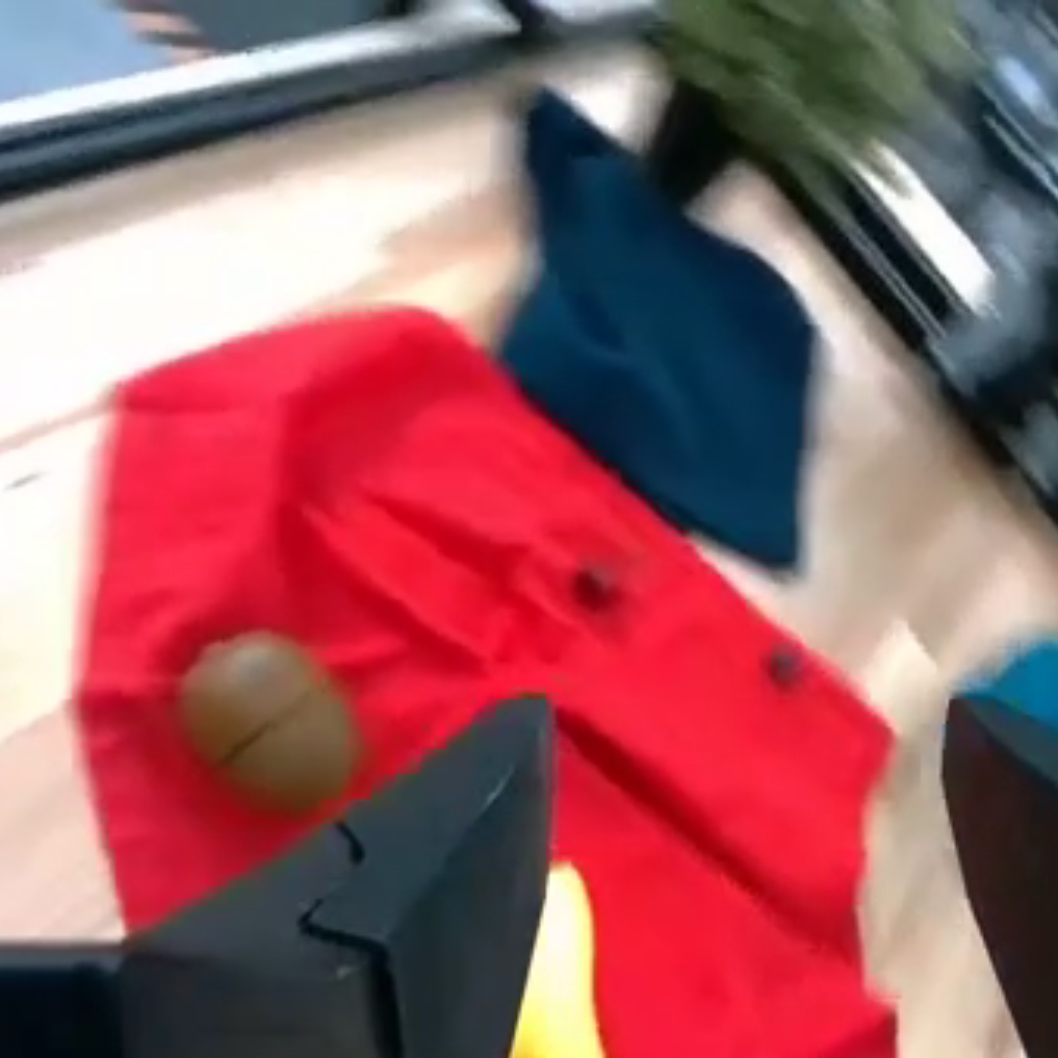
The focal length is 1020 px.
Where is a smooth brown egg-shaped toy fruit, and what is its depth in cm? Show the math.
Position in the image: (266, 713)
Opposite edges: (203, 654), (340, 791)
Span in the image = √((340 − 203)² + (791 − 654)²) = 194 px
True span ≈ 6.6 cm
Distance from the camera = focal length × true span / span in the image = 1020 × 6.6 / 194 = 34.7 cm
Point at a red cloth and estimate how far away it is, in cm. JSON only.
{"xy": [354, 504], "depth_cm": 43.4}
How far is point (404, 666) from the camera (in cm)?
40.5
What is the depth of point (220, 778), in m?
0.34
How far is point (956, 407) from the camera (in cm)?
73.9
